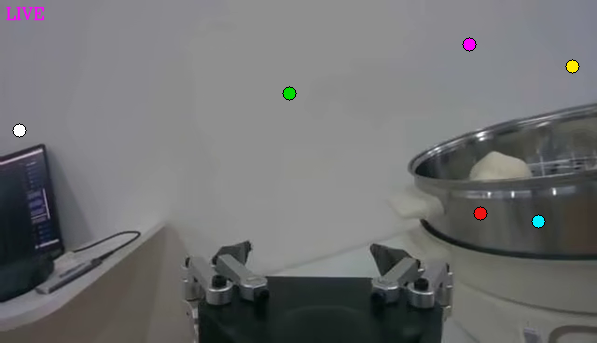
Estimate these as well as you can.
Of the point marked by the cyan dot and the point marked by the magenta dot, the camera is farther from the point marked by the magenta dot.
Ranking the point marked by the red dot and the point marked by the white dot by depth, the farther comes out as the point marked by the white dot.
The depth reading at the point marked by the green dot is 0.666 meters.
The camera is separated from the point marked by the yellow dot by 0.620 meters.
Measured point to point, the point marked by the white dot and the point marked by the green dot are 0.642 meters apart.
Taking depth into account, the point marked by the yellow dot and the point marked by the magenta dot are 0.212 meters apart.
